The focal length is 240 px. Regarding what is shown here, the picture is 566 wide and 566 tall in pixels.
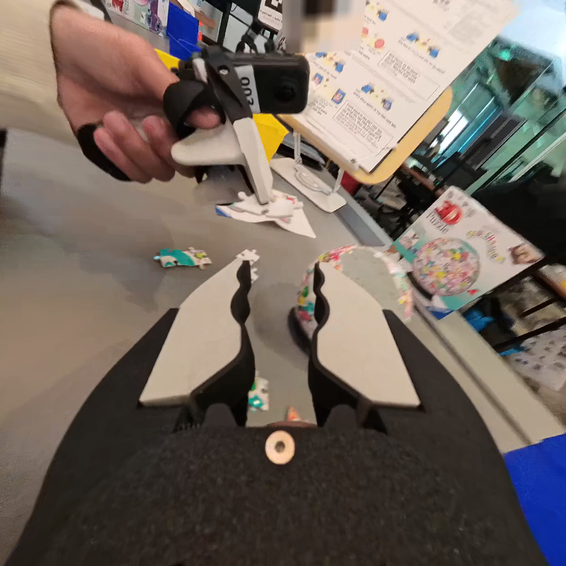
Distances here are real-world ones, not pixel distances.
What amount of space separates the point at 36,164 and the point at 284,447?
1.374 feet

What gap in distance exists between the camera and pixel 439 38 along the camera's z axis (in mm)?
475

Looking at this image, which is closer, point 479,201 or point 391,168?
point 391,168

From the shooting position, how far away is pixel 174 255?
0.289 m

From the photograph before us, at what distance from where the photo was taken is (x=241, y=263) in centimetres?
12.0

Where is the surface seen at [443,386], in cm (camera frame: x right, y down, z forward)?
(4.4, 2.8, 6.6)

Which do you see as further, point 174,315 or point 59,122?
point 59,122

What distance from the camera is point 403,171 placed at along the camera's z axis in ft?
7.640

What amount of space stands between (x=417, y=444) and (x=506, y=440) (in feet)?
1.585

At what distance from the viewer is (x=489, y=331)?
1739mm

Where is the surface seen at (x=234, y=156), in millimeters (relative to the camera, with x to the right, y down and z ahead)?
(-32, -84, 158)

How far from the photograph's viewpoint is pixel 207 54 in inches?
6.71

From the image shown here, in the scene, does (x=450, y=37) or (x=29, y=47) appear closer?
(x=29, y=47)

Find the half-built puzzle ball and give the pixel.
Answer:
(358, 275)

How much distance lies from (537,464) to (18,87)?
0.614 meters

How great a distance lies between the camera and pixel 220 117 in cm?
16.3

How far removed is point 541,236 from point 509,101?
5161mm

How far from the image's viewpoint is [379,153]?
0.498 metres
